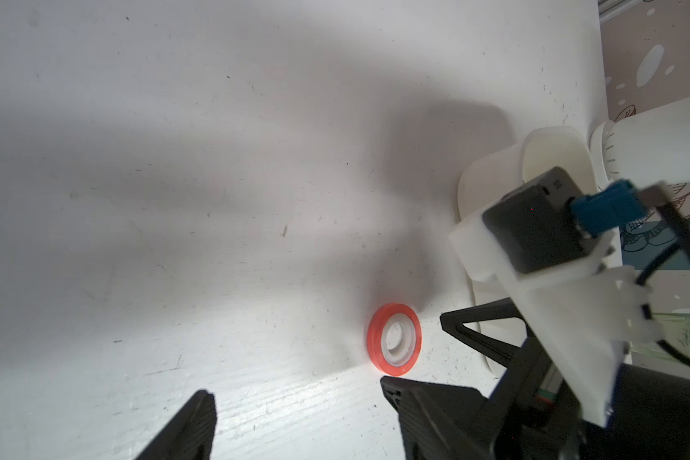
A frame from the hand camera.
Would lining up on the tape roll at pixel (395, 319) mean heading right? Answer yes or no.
yes

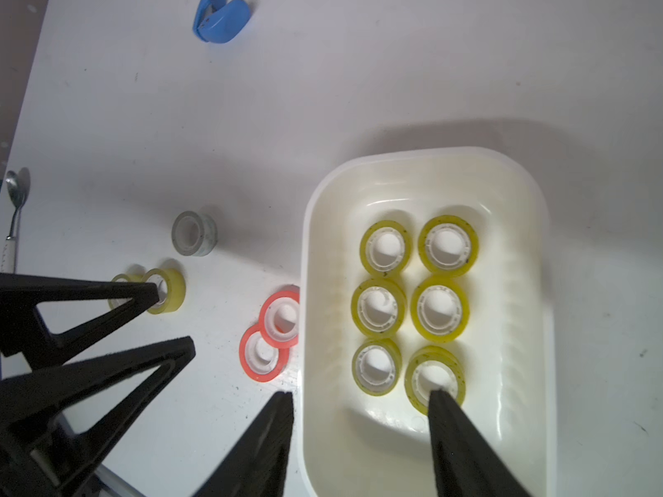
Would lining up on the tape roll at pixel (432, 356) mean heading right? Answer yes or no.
yes

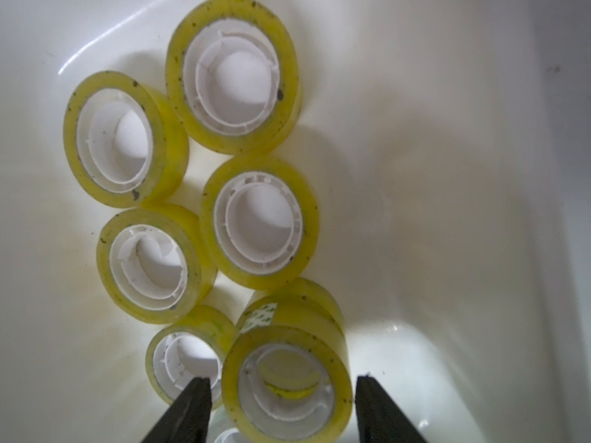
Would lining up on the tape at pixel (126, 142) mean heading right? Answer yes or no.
no

